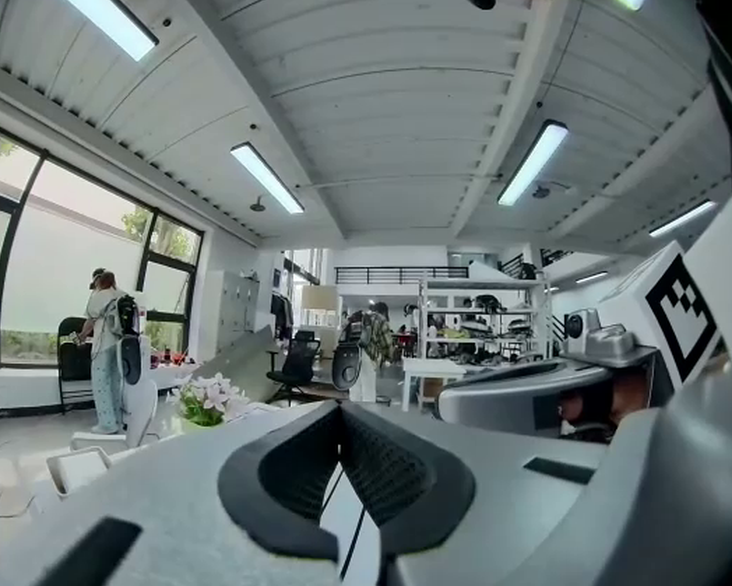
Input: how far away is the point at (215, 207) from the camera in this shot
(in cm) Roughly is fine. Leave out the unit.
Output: 280
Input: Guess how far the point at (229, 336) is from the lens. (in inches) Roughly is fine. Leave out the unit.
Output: 111
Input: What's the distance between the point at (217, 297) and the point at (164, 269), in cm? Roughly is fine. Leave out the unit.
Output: 95
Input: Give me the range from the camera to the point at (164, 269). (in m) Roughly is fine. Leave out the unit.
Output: 2.30
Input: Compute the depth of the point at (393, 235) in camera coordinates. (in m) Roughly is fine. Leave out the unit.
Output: 3.77
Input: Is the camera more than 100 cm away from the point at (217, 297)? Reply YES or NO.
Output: YES
